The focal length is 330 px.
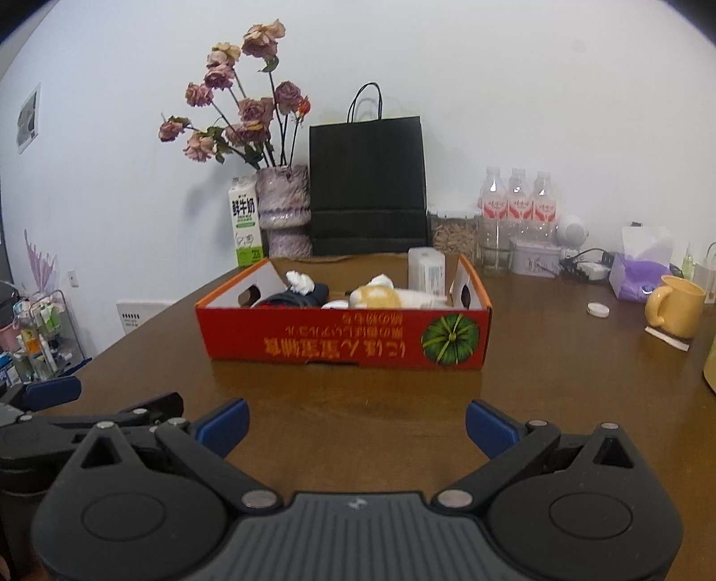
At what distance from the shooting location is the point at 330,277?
57.0 centimetres

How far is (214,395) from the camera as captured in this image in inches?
12.99

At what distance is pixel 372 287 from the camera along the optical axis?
41.2cm

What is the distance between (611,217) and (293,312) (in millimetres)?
826

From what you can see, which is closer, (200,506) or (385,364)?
(200,506)

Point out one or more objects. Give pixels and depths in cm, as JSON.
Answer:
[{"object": "plush toy", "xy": [380, 295], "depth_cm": 39.5}, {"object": "red box", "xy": [344, 342], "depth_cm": 35.2}]

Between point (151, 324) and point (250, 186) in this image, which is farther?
point (250, 186)

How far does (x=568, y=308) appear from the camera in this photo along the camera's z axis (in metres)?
0.479

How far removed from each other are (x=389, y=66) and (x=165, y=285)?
1026 mm

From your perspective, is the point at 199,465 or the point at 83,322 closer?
the point at 199,465

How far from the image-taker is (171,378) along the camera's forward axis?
362mm

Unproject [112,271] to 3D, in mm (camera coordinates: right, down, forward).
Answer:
(-1044, -219, 1117)

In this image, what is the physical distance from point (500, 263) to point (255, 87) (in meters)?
0.790

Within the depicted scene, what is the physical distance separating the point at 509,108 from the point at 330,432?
0.795m

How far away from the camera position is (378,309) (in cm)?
32.8

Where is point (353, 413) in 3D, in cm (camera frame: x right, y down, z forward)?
(-0.5, 8.3, 29.8)

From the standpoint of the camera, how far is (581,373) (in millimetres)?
317

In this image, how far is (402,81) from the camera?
0.647m
